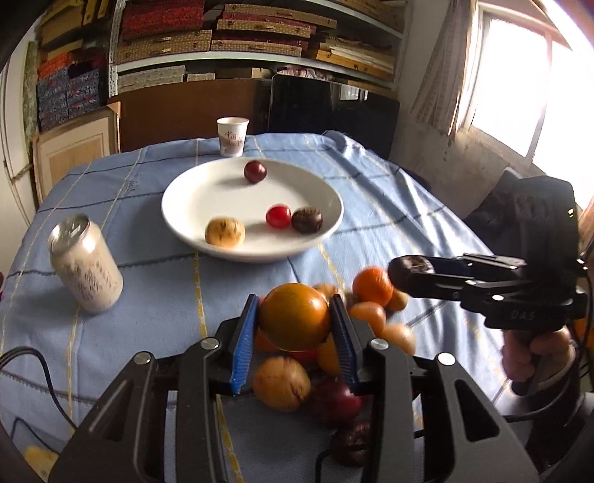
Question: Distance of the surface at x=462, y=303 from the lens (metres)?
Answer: around 0.124 m

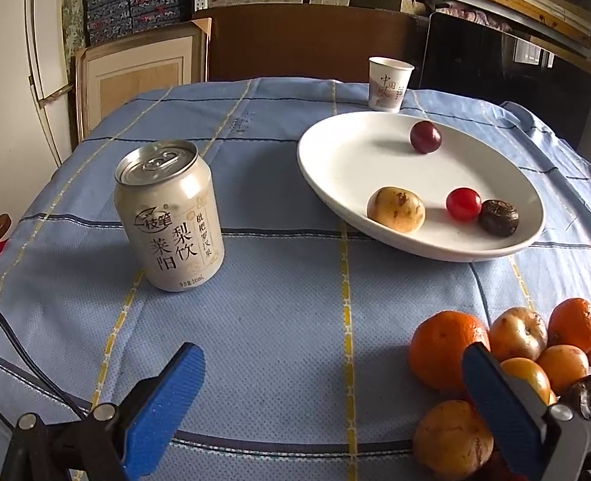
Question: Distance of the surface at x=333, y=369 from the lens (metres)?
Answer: around 0.176 m

